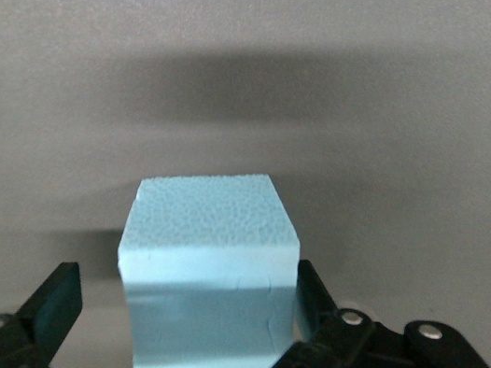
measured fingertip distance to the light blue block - 6 centimetres.
